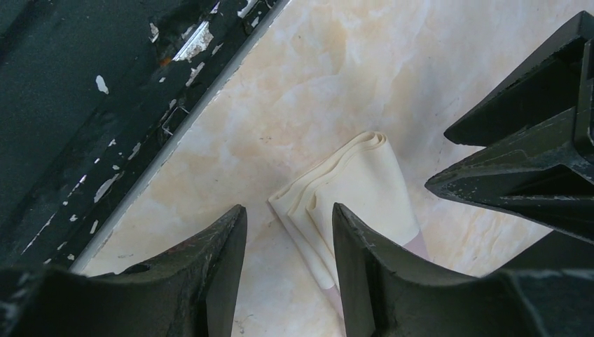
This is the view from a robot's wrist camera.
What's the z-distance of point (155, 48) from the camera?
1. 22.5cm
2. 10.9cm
2
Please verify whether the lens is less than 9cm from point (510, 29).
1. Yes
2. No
2
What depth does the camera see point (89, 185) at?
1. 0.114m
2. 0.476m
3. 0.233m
1
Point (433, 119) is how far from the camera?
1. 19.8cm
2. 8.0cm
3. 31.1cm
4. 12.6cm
1
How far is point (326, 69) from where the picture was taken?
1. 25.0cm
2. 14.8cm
2
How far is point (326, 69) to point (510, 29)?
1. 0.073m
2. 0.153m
2
